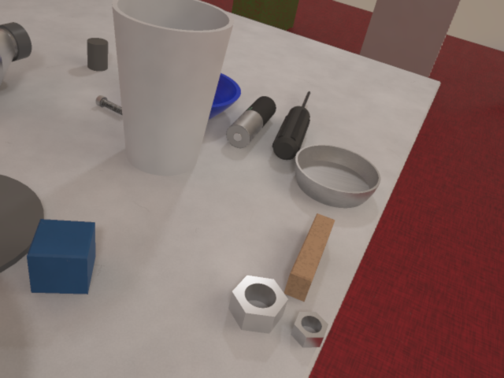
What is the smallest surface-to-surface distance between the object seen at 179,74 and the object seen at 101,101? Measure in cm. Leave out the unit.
3.5
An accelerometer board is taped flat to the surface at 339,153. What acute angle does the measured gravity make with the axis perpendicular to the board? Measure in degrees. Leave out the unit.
80
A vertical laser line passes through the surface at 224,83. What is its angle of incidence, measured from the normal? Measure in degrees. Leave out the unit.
56
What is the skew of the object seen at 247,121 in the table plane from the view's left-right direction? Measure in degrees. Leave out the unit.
69
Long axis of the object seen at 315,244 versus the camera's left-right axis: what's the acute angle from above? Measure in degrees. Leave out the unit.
69
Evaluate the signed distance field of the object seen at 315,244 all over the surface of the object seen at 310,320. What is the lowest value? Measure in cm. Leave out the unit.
1.3
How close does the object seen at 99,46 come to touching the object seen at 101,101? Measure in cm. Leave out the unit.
6.9
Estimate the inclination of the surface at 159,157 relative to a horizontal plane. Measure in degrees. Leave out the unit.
84
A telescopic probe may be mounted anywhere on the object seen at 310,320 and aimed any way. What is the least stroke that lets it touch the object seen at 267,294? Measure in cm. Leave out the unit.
0.8
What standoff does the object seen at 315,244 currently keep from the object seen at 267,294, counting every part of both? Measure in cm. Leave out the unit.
0.9
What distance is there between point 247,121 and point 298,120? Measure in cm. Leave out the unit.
4.7
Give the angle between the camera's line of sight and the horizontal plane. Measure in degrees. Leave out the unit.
34
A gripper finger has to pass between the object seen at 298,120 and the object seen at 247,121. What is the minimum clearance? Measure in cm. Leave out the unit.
1.1
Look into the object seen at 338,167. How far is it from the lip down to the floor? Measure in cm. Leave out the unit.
1.3
